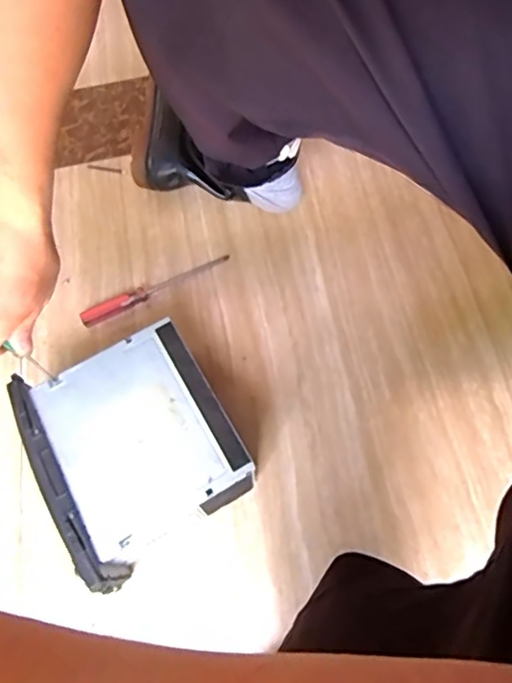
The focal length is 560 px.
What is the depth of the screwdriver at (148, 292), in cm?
69.1
